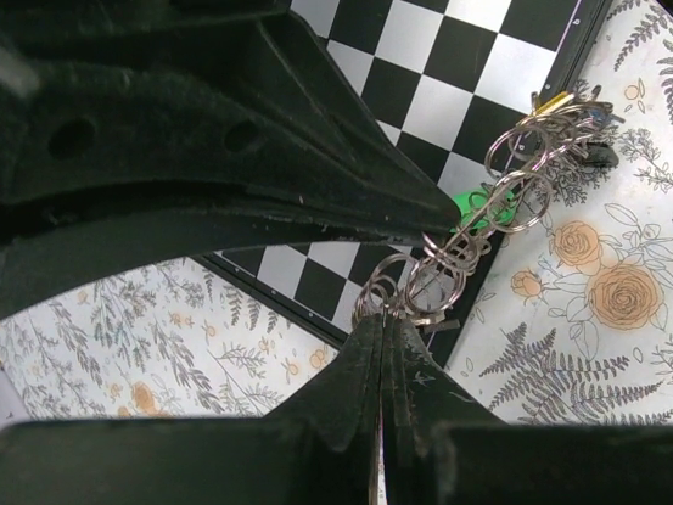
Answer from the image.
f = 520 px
Need depth of the spot at (x=208, y=117) from the camera. Roughly is fine. Don't use digits.
Answer:
Ten centimetres.
Tell me the distance between the camera and the spot at (x=369, y=205). Roughly is fine. Don't use digits.
Answer:
Thirteen centimetres.
the depth at the spot at (x=502, y=326)? Roughly is fine. Don't use digits.
Answer:
Thirty-three centimetres.
Estimate how far from the lens the spot at (x=354, y=158) is. Roughly is fine. Don't use digits.
Answer:
Fourteen centimetres.
What is the distance between the spot at (x=127, y=110) and the spot at (x=369, y=205), measured point to point? Roughly is fine. Don't use digits.
Answer:
Six centimetres.
